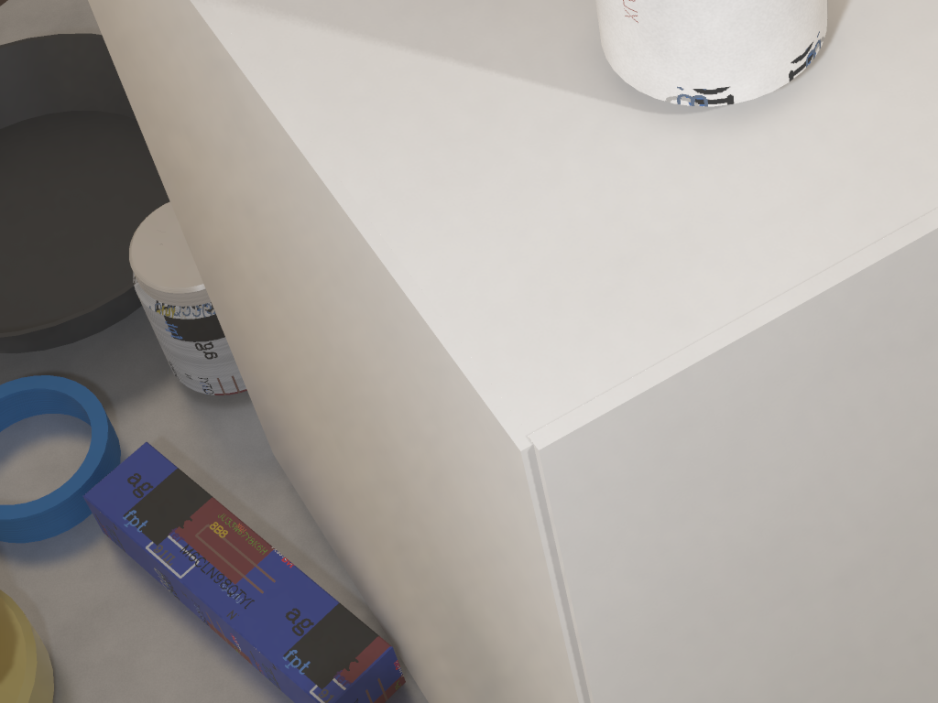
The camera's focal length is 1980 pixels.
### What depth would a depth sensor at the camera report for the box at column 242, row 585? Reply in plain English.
About 38.6 in.

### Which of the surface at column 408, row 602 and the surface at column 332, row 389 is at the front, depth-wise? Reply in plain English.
The surface at column 332, row 389 is closer.

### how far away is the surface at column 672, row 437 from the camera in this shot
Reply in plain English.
Looks like 19.2 in.

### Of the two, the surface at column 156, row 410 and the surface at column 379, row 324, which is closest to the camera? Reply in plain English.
The surface at column 379, row 324, I think.

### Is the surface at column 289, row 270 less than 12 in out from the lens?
No

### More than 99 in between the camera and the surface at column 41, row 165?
No

